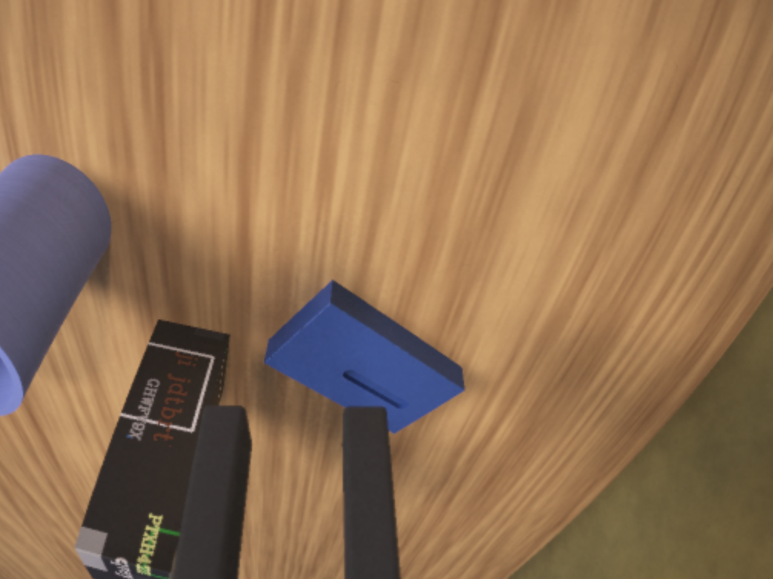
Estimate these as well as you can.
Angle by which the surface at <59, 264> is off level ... 90 degrees
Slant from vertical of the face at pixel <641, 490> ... 0 degrees
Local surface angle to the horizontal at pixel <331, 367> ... 0 degrees
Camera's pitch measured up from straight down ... 40 degrees
